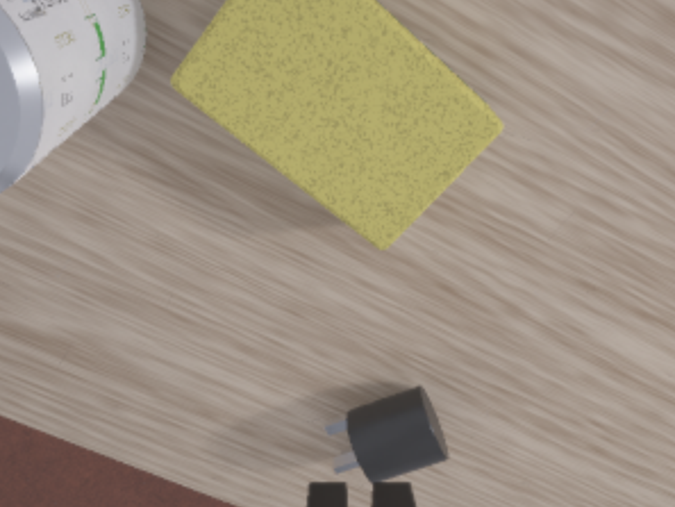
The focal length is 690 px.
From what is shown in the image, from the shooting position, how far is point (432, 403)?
1.202 ft

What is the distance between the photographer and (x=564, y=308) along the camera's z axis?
0.342 m

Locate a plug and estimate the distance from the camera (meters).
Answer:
[392, 435], 0.334 meters

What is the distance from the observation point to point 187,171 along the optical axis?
1.014 ft

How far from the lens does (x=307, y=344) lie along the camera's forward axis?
0.349 m

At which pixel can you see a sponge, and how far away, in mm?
[335,92], 262 mm

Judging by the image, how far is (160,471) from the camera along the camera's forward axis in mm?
385

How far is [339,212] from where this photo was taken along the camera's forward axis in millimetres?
283
